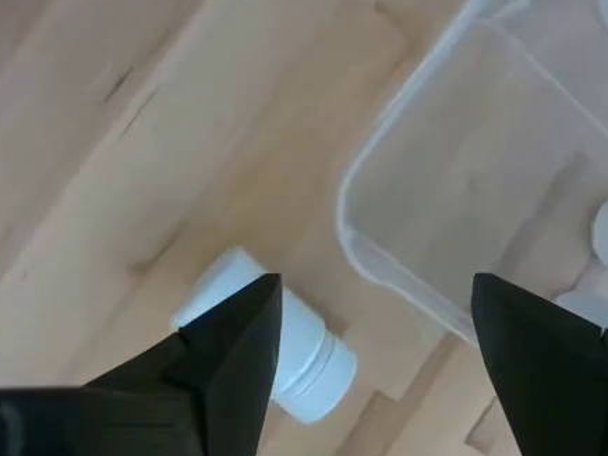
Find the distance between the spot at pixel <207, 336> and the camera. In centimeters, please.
7cm.

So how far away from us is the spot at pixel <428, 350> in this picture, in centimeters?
Somewhere near 22cm.

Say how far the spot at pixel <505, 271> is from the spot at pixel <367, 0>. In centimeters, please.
It's about 14cm.

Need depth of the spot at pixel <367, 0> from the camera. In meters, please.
Looks like 0.20m.

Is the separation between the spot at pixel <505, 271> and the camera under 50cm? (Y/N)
Y

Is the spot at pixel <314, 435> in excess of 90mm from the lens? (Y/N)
Y

